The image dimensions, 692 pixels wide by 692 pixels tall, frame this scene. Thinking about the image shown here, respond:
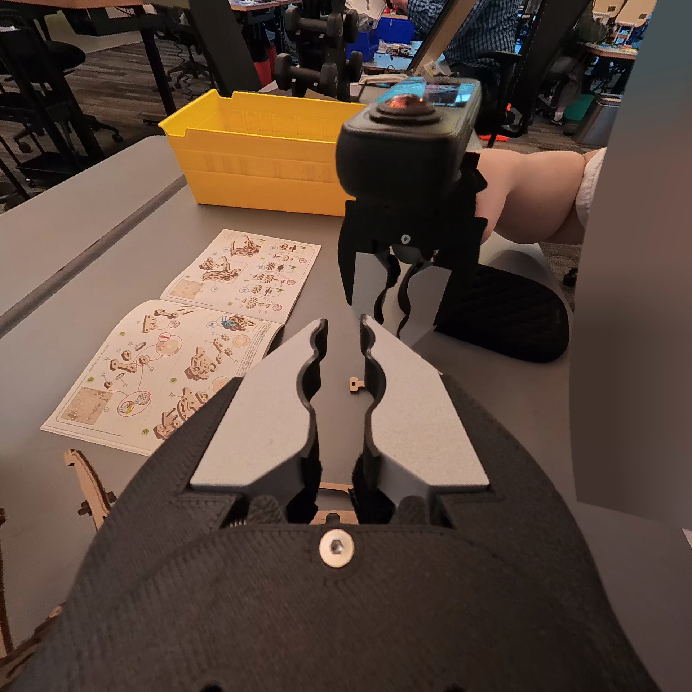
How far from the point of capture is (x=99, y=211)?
0.417 metres

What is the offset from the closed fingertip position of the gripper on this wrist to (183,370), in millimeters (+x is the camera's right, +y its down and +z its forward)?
(-139, 35, 96)

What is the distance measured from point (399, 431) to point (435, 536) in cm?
2.8

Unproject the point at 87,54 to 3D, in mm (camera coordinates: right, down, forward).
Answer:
(-3700, -4176, 4160)

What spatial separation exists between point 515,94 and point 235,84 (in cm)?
161.4

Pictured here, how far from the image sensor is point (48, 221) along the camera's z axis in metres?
0.391

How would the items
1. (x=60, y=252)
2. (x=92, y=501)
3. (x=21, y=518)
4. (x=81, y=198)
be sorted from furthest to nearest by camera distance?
(x=81, y=198) → (x=60, y=252) → (x=21, y=518) → (x=92, y=501)

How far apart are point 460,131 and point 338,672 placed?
13.3cm

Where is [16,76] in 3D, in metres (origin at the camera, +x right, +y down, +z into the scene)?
(-1.354, -1.107, 1.192)

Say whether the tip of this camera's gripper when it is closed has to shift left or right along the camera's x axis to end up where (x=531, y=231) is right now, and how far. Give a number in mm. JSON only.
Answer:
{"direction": "right", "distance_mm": 206}

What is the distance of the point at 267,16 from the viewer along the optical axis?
132.96 inches

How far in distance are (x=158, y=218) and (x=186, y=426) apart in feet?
1.492

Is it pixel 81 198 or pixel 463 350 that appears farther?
pixel 81 198

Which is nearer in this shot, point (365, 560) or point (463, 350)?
point (365, 560)

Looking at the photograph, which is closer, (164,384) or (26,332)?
(164,384)

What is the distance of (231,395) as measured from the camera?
0.088 meters

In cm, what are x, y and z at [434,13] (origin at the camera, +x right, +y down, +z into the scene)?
(46.5, -174.2, 152.0)

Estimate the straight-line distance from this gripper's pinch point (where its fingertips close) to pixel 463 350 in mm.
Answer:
192

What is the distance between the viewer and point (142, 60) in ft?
13.778

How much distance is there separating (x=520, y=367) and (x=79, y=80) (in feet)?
18.073

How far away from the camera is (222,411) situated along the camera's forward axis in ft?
0.272

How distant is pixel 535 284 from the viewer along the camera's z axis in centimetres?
34.9

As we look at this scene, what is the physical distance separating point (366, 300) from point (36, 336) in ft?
1.025

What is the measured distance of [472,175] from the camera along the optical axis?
6.32 inches

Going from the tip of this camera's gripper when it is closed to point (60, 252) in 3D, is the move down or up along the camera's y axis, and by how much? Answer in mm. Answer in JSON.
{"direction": "up", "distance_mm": 99}

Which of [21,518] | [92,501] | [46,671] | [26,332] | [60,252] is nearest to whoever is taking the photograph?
[46,671]

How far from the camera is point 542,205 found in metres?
0.288
